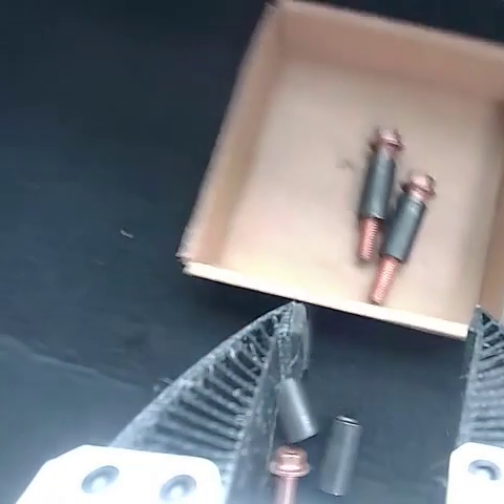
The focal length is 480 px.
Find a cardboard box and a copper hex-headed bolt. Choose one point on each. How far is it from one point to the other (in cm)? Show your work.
Cardboard box: at (330, 74), depth ≈ 29.9 cm
Copper hex-headed bolt: at (418, 189), depth ≈ 26.5 cm
Difference in the image plane ≈ 9.0 cm
Depth difference = 29.9 - 26.5 = 3.4 cm
Total distance = sqrt(difference in the image plane^2 + depth difference^2) = sqrt(9.0^2 + 3.4^2) = 9.6 cm
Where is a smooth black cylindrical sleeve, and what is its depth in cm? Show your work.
Position in the image: (339, 461)
Edge pixels: (325, 452), (355, 459)
Size in the image = sqrt((355 - 325)^2 + (459 - 452)^2) = 31 px
Real size ≈ 1.6 cm
Depth = focal length * real size / size in the image = 480 * 1.6 / 31 = 24.8 cm
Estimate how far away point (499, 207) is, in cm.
27.8
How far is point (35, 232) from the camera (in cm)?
28.6
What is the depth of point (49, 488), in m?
0.073
